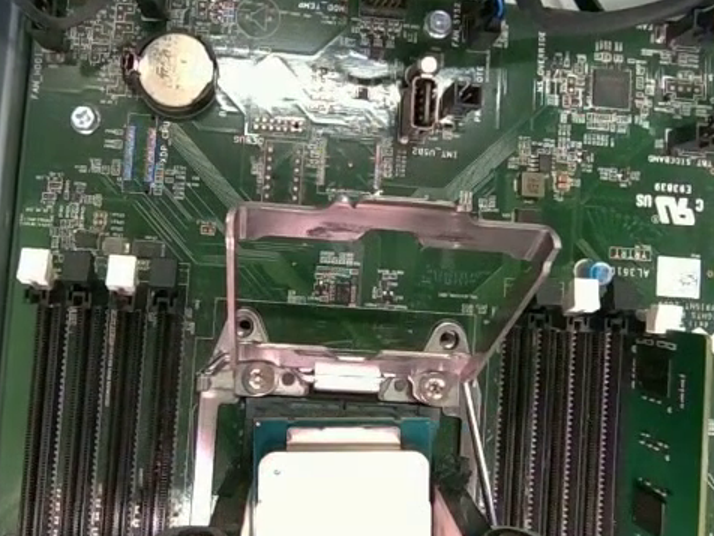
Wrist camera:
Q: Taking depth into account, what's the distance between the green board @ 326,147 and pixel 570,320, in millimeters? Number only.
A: 80
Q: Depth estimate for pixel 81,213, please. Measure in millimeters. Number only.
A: 153
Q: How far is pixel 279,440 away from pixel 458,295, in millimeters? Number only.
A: 62
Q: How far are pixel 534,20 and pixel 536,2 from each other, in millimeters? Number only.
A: 8
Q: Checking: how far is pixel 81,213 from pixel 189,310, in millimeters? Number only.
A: 39
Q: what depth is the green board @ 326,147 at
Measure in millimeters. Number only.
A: 164
